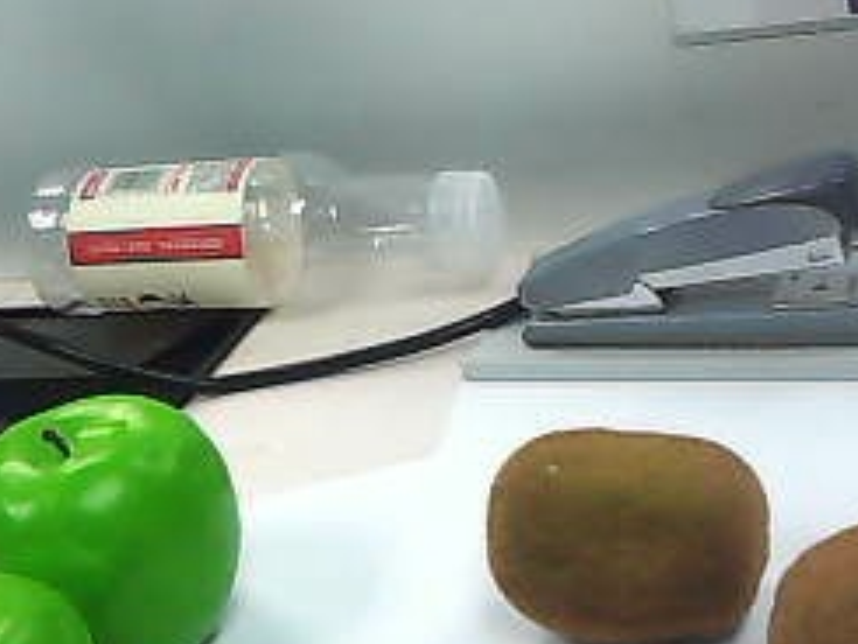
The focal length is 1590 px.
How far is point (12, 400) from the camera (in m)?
0.644
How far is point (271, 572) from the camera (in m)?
0.492
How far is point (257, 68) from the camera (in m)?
0.678
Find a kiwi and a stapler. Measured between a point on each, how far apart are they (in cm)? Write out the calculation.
Kiwi: pixel (625, 533), depth ≈ 39.0 cm
Stapler: pixel (740, 267), depth ≈ 52.8 cm
Gap across the image ≈ 9.8 cm
Depth gap = 52.8 − 39.0 = 13.8 cm
Straight-line distance = √(gap across the image² + depth gap²) = √(9.8² + 13.8²) = 16.9 cm
